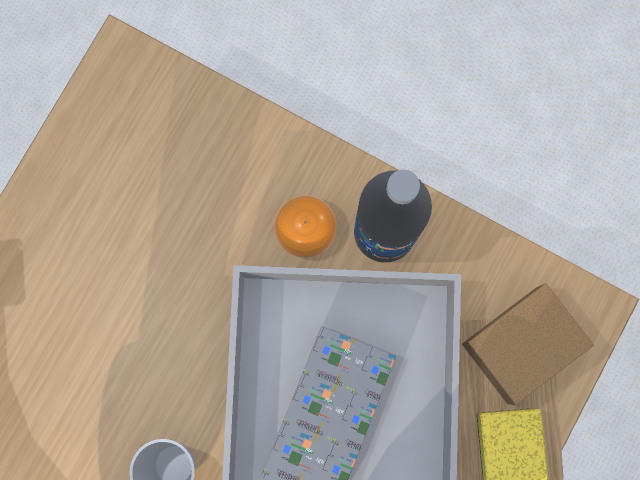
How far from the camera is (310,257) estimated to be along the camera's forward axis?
1252 millimetres

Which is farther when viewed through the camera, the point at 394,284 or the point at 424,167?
the point at 424,167

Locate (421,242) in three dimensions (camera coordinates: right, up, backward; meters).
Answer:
(0.124, -0.003, -1.254)

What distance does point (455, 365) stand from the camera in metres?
1.159

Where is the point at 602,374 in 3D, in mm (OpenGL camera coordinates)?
(525, -250, -1914)

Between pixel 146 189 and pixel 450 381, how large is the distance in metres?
0.435

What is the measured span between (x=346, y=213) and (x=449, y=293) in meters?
0.160

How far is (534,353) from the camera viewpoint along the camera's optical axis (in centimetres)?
117.6

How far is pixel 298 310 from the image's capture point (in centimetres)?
124.0

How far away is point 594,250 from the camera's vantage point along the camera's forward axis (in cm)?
194.5

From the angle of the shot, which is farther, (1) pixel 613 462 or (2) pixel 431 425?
(1) pixel 613 462

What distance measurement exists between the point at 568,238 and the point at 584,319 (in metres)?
0.731

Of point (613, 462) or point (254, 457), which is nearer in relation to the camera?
point (254, 457)

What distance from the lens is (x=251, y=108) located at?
4.192ft

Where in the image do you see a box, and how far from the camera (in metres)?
[329, 410], 1.187 metres

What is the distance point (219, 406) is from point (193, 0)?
3.414ft

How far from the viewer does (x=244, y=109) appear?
127.7 centimetres

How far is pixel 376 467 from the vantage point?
121.5 centimetres
